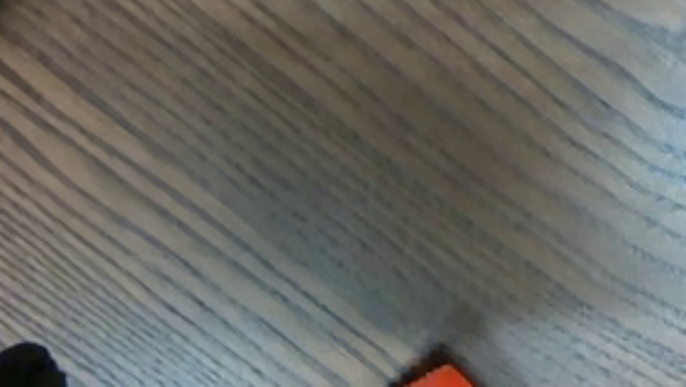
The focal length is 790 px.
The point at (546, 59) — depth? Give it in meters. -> It's about 0.209 meters away.
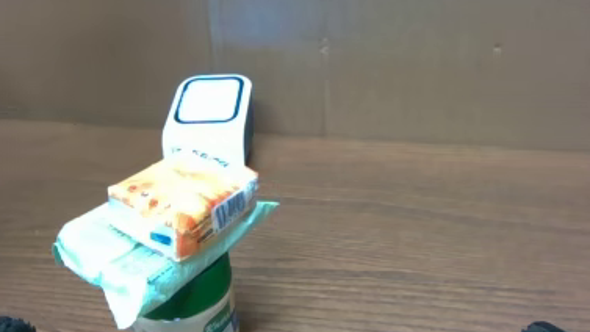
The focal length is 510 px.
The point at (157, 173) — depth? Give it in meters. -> It's about 0.291 meters away.
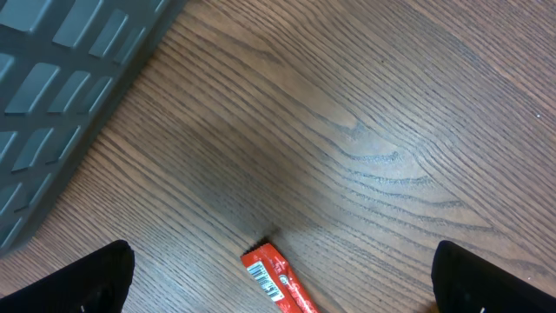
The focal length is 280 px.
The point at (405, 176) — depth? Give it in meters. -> It's about 0.219 meters away.
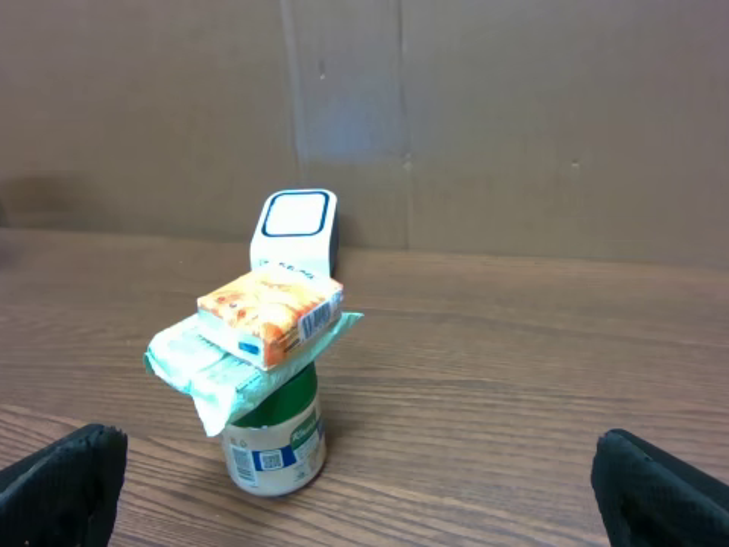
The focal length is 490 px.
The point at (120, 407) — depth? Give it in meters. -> It's about 0.401 meters away.
